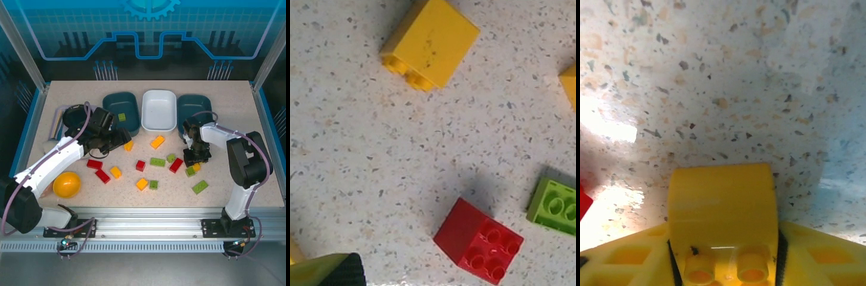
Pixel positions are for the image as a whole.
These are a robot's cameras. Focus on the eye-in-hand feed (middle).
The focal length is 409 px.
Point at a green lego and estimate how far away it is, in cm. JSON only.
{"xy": [570, 208], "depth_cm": 29.2}
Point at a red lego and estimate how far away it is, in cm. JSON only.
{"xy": [480, 239], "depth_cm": 22.5}
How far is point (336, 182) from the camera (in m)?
0.222
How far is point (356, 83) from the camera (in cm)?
22.1
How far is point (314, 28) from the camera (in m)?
0.208
